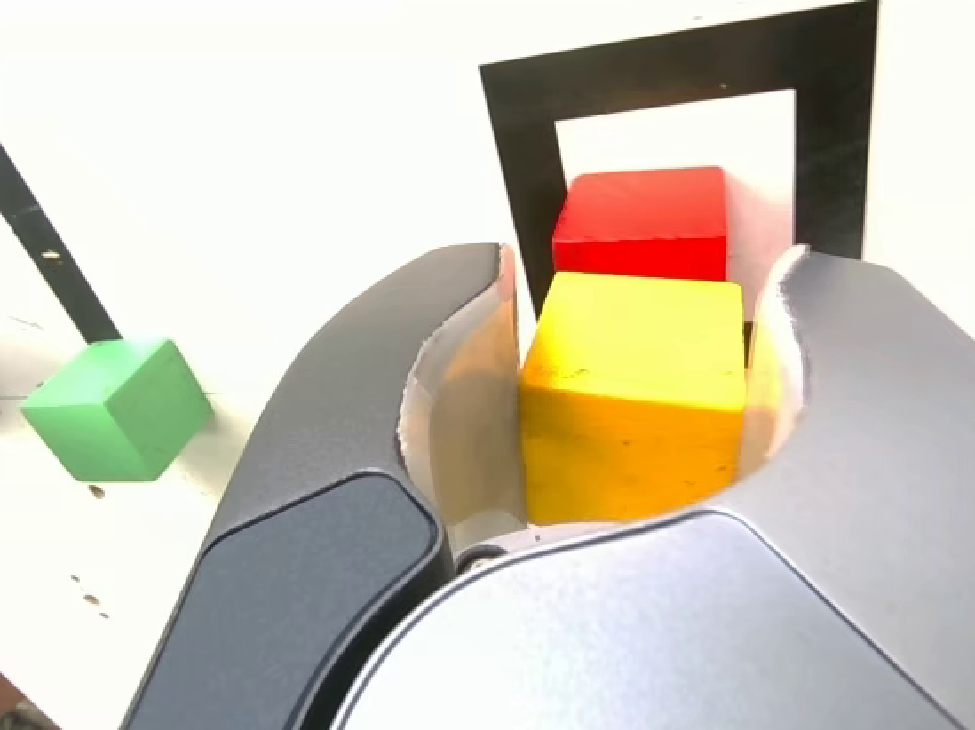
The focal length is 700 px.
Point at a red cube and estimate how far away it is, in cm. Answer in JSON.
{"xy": [643, 221], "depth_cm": 16.5}
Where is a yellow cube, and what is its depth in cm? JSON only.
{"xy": [636, 396], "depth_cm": 11.5}
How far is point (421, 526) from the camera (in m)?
0.07
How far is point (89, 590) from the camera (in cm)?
40.8
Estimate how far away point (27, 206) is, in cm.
24.7
